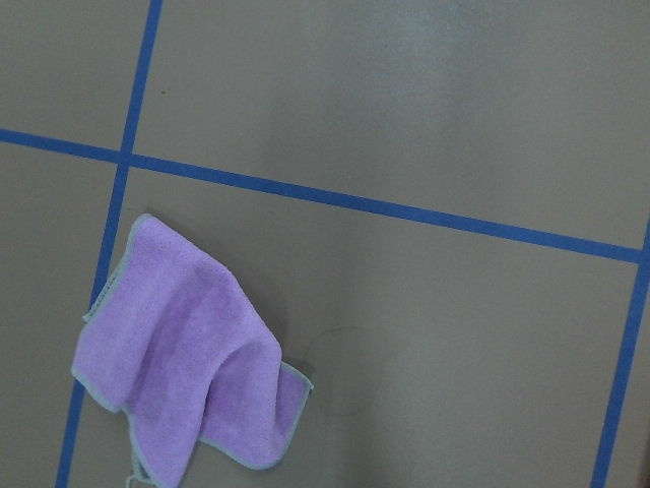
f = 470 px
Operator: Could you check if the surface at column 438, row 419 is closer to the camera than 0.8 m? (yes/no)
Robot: yes
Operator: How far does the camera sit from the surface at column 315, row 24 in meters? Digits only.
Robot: 0.360
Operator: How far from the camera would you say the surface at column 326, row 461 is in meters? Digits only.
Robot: 0.360
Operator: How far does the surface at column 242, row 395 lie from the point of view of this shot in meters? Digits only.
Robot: 0.338
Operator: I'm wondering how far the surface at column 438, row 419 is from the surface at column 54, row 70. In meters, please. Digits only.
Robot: 0.409
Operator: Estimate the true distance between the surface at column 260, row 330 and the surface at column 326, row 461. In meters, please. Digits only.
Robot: 0.119
